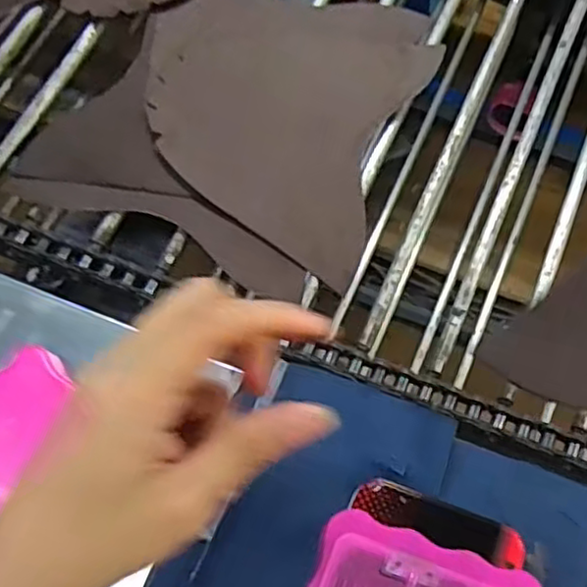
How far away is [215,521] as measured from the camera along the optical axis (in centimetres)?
42.5

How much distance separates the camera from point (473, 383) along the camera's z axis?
1.618ft

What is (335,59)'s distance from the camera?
0.64 meters

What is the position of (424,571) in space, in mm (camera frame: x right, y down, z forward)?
(61, 129, 293)

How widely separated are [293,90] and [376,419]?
1.058 ft

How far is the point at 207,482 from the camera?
22.1 cm

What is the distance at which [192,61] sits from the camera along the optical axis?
0.65 metres

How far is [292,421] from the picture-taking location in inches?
8.97

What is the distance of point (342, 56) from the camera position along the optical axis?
2.102 ft

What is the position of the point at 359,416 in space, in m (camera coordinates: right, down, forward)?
(0.046, 0.083, 0.440)

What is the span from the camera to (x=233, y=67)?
0.64 metres

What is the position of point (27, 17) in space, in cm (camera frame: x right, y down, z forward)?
(-23.0, -23.8, 68.5)

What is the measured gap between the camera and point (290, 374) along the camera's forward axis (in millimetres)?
465
